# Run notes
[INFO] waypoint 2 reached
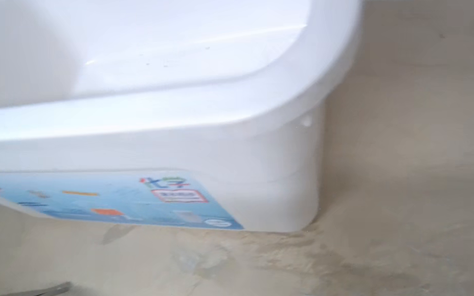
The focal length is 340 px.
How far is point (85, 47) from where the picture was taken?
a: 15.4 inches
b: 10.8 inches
a
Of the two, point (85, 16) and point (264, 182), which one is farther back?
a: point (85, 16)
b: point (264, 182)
a
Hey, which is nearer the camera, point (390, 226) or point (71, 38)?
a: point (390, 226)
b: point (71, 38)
a
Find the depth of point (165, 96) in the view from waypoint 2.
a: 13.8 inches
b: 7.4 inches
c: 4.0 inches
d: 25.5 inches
c
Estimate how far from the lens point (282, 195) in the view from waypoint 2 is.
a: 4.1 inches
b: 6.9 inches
b
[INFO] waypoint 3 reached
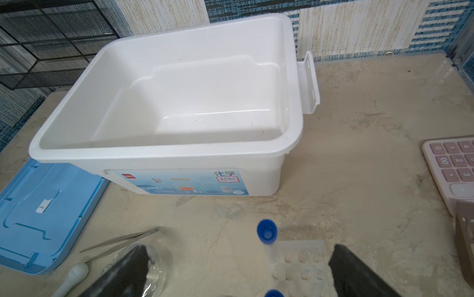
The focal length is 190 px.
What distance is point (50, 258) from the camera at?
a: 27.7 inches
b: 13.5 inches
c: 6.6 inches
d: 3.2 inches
b
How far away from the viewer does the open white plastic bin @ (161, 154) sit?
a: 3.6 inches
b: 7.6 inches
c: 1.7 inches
b
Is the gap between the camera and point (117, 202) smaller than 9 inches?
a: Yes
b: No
b
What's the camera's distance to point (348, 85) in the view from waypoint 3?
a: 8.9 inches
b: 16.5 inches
b
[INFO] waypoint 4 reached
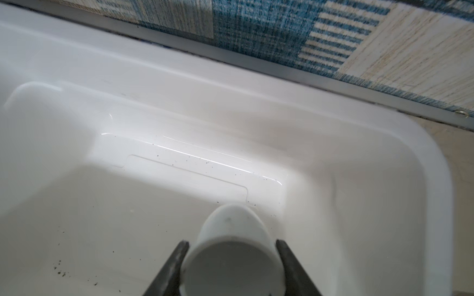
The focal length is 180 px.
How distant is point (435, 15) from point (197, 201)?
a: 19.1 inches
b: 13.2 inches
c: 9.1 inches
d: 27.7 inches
b
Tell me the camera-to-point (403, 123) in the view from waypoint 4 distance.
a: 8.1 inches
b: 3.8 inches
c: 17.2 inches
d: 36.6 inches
b
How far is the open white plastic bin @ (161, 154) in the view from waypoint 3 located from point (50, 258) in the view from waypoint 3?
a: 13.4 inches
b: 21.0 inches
a
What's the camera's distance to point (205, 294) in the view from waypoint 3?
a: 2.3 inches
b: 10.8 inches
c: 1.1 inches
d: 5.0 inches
b
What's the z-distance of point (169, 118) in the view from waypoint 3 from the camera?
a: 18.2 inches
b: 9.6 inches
a
